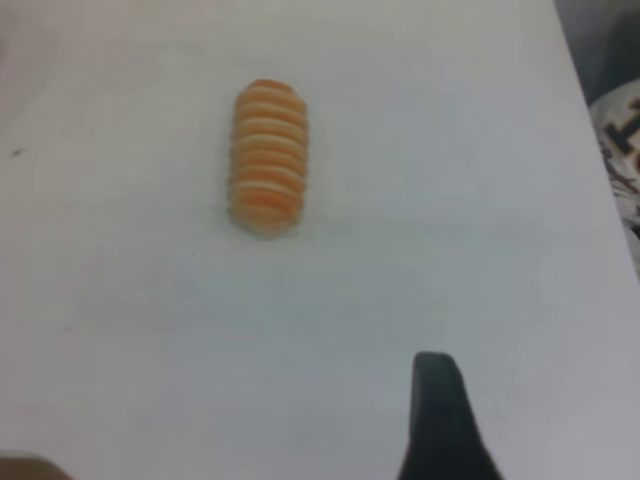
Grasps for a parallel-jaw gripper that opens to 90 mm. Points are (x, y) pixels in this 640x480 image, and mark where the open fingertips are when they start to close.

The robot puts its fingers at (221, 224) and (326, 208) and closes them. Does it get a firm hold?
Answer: No

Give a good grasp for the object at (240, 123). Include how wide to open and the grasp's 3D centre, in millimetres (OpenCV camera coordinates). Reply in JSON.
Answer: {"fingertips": [[218, 159], [318, 163]], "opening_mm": 83, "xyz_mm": [-39, -70, 507]}

